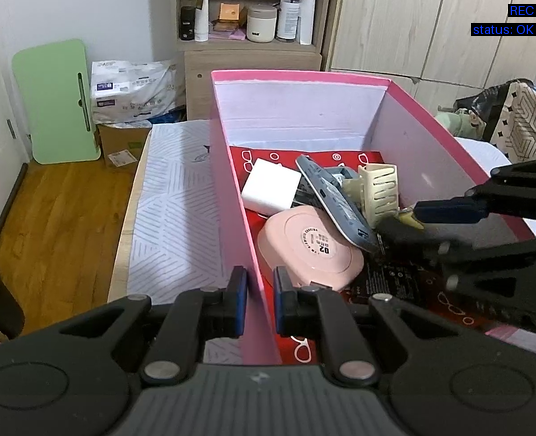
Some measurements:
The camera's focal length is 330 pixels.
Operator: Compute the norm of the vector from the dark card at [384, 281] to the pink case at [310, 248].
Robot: around 7.0 cm
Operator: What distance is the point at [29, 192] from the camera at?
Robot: around 128.4 cm
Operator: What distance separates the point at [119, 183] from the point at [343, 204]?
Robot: around 133.1 cm
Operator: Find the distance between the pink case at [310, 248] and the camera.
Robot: around 23.8 cm
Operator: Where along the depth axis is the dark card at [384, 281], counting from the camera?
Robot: around 25.1 cm
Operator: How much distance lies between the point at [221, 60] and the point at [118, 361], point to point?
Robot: around 108.8 cm
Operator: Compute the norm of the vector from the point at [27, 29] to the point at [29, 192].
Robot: around 76.2 cm
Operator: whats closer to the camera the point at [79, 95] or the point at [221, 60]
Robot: the point at [221, 60]
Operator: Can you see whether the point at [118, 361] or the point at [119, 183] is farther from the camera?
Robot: the point at [119, 183]
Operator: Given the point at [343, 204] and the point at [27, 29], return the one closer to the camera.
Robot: the point at [343, 204]
